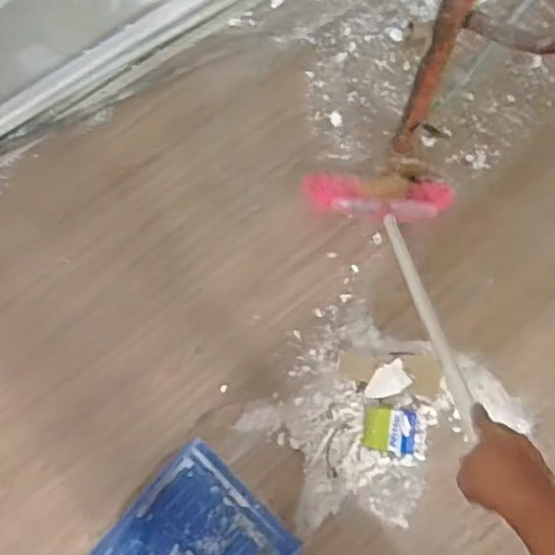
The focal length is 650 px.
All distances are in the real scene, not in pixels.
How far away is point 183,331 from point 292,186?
1.287 feet

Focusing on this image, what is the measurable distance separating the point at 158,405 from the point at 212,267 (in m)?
0.306

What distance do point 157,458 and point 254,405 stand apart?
219 mm

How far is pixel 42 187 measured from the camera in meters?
1.446

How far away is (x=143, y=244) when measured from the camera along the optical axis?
1.389 m

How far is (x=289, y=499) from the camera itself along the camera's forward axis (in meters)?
1.268

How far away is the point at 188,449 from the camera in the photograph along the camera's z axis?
117.0 centimetres

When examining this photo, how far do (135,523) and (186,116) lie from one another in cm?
86.9

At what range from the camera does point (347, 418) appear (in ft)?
4.248

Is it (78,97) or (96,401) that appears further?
(78,97)

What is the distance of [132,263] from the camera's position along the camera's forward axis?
54.26 inches

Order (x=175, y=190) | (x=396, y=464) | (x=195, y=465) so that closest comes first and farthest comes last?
(x=195, y=465) → (x=396, y=464) → (x=175, y=190)

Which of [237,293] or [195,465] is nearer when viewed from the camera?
[195,465]

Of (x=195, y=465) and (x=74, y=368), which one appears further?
(x=74, y=368)

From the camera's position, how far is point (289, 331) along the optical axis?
4.471 feet

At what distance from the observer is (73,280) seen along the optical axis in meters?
1.383

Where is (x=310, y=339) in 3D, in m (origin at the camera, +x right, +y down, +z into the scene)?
(0.069, 0.131, 1.362)

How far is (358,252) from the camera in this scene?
1383 mm

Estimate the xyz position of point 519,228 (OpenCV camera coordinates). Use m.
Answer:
(0.500, -0.102, 1.338)

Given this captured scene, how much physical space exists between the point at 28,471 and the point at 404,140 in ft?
3.270

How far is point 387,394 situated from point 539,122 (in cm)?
72.2

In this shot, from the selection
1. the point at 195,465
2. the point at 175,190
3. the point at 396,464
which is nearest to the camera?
the point at 195,465

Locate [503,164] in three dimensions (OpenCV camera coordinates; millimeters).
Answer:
(511, -257, 1463)
